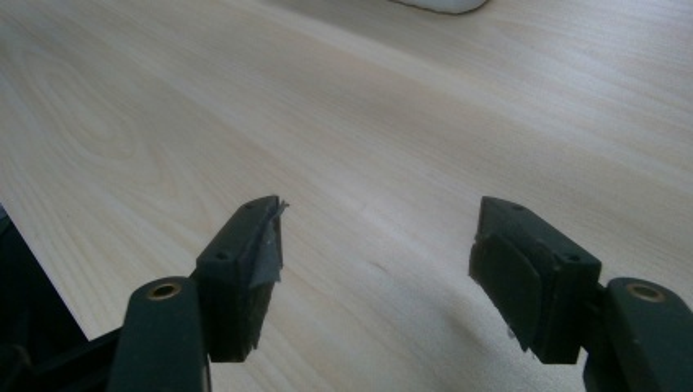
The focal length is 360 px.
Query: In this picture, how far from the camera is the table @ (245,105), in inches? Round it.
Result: 8in
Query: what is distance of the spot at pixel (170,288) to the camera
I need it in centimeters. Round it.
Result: 7cm
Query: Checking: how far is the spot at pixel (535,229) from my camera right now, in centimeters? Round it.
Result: 8cm
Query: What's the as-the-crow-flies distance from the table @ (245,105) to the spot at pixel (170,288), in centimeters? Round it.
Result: 15cm
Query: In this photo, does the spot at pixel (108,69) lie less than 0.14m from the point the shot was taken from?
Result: No
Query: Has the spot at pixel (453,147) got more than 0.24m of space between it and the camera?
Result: No
